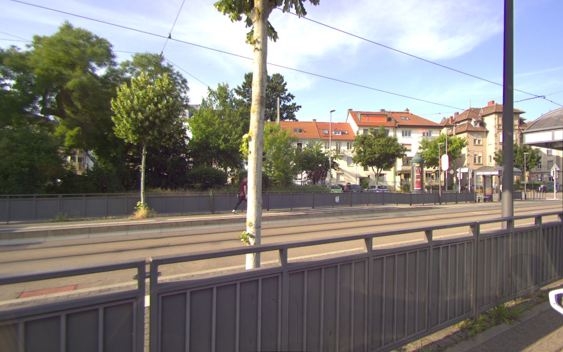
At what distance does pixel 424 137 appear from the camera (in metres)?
50.0

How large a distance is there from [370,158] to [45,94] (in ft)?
137

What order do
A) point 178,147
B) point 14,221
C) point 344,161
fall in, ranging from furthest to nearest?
1. point 344,161
2. point 178,147
3. point 14,221

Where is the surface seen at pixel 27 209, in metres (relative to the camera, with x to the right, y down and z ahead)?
(-8.98, 1.05, 10.12)

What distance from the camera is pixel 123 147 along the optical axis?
23.9 meters

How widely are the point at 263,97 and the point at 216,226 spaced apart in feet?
29.3

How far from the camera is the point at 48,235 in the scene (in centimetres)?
814

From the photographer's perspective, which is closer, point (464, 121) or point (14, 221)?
point (14, 221)

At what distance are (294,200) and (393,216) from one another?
5105mm

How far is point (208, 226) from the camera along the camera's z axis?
1045 cm

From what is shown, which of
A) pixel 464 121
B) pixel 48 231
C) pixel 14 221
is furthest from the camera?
pixel 464 121

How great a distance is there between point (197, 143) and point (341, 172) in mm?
34762

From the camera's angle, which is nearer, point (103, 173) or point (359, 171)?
point (103, 173)

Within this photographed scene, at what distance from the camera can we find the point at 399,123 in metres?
58.9

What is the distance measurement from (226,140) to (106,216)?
21.2 meters

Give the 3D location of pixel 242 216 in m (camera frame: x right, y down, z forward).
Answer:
(-1.58, 1.42, 11.21)

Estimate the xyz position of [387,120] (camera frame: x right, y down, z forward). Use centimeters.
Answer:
(2145, -1141, 5973)

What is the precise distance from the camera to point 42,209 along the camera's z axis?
10.3m

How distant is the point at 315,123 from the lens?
60.7m

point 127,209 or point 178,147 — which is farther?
point 178,147

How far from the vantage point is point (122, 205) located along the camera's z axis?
11.6 metres

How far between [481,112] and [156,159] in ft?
215

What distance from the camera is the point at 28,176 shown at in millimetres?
15962
